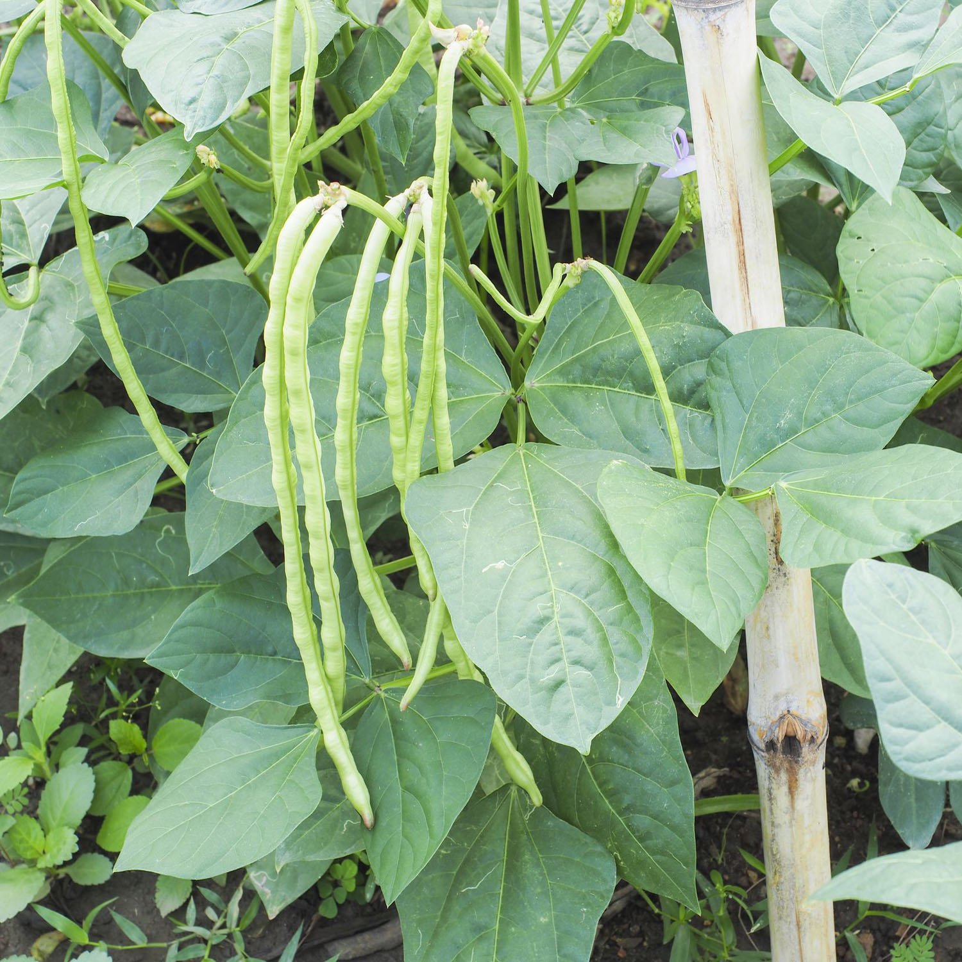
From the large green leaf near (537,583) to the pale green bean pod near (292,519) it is 4 inches.
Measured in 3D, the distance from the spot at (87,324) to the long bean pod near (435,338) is 8 inches.
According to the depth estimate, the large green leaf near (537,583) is 21 inches from the camera.
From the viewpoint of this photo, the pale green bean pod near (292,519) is 21 inches away.
